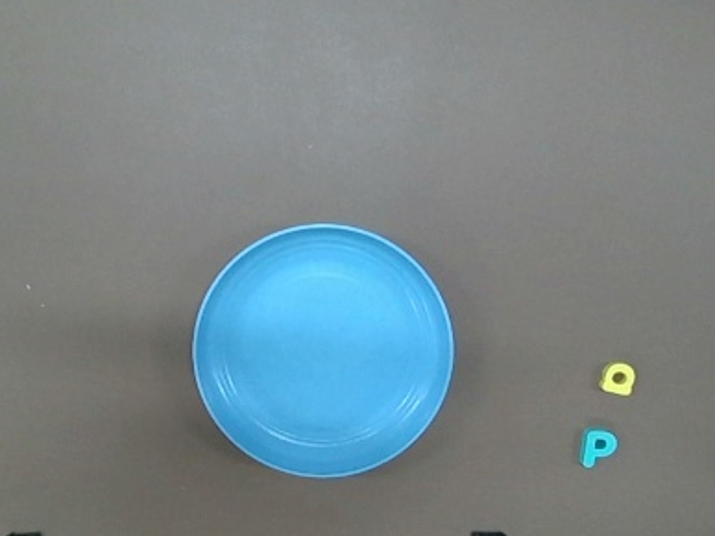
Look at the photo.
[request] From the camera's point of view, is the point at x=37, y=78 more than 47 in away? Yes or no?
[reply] No
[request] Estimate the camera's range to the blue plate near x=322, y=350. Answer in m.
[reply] 0.561 m
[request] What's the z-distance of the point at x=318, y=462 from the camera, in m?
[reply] 0.559 m
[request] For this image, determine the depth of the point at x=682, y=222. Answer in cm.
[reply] 57.9 cm
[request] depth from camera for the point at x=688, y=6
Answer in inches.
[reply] 22.0 in
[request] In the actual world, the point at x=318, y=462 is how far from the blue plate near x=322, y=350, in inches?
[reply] 3.5 in
